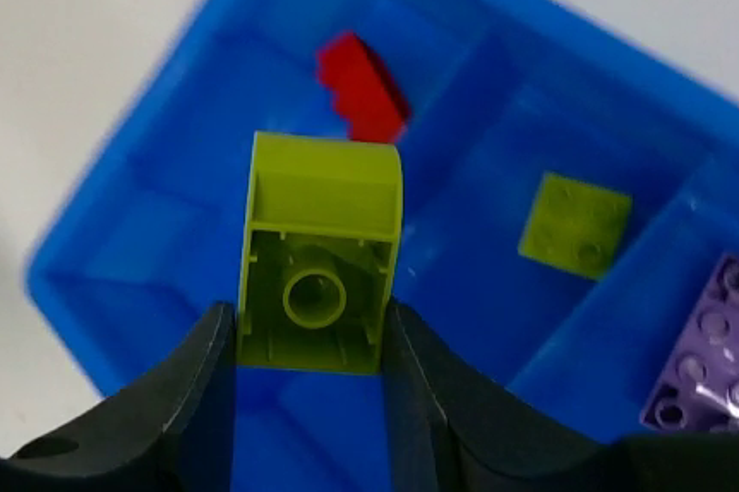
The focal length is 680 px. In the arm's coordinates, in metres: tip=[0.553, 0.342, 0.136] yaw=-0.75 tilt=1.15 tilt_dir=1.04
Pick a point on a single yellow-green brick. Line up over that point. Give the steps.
Single yellow-green brick: at (324, 220)
Going straight down, the gripper lands at: (311, 317)
Offset right in the image ~ 0.011 m
Offset up in the image ~ 0.017 m
Image right, in the arm's axes = (cos(yaw), sin(yaw)) = (cos(-0.75), sin(-0.75)) = (0.732, -0.682)
Image up, in the arm's axes = (-sin(yaw), cos(yaw)) = (0.682, 0.732)
Move = offset right * image right + offset up * image up = 0.011 * (0.732, -0.682) + 0.017 * (0.682, 0.732) = (0.020, 0.005) m
Goal = tip + move = (0.553, 0.342) + (0.020, 0.005) = (0.573, 0.347) m
Length of the move = sqrt(0.020**2 + 0.005**2) = 0.021 m
Lined up before the move (within 0.02 m)? 0.021 >= 0.02, so no
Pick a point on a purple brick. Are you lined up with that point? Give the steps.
Purple brick: at (727, 345)
Going straight down, the gripper lands at: (311, 317)
Offset right in the image ~ 0.090 m
Offset up in the image ~ -0.003 m
Image right, in the arm's axes = (cos(yaw), sin(yaw)) = (cos(-0.75), sin(-0.75)) = (0.732, -0.682)
Image up, in the arm's axes = (-sin(yaw), cos(yaw)) = (0.682, 0.732)
Move = offset right * image right + offset up * image up = 0.090 * (0.732, -0.682) + (-0.003) * (0.682, 0.732) = (0.064, -0.064) m
Goal = tip + move = (0.553, 0.342) + (0.064, -0.064) = (0.617, 0.278) m
Length of the move = sqrt(0.064**2 + (-0.064)**2) = 0.091 m
Lined up (within 0.02 m)? 0.091 >= 0.02, so no
